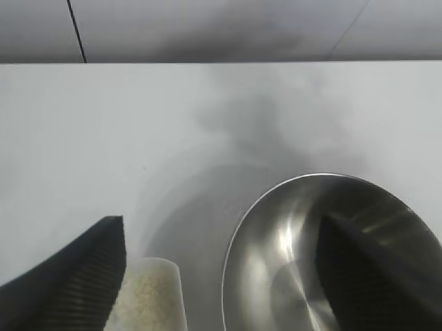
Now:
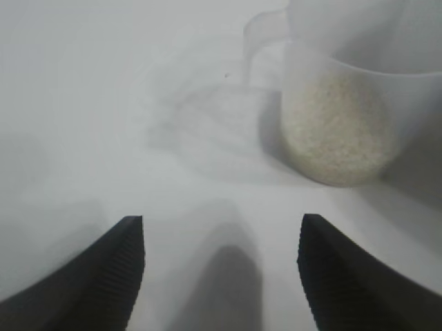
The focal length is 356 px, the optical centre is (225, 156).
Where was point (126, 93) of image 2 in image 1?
[9, 265]
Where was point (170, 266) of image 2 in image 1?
out of view
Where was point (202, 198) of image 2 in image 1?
out of view
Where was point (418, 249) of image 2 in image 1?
out of view
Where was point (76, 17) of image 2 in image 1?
out of view
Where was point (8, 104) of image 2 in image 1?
out of view
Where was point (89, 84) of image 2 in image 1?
out of view
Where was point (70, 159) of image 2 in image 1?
out of view
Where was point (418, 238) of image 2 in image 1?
out of view
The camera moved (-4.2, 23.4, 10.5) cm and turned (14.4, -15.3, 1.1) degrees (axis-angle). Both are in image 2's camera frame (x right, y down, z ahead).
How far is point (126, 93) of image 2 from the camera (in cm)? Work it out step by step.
Same point in image 1: (9, 265)
Lens distortion: small
With the camera's turn undone = (9, 265) rotated by (-14.4, 15.3, -1.1) degrees = (111, 356)
Shift in y = 356 - 93 = 263 px
Pixels from centre = 356 - 156 = 200 px
Depth = (focal length * move down - pixels from centre * move ahead) / shift = (356 * 23.4 - 200 * 10.5) / 263 = (8330.4 - 2100) / 263 = 6230.4 / 263 = 23.7 cm
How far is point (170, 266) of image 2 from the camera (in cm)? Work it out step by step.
Same point in image 1: out of view, so can't triangulate
Depth by eye ≈ 16.5 cm
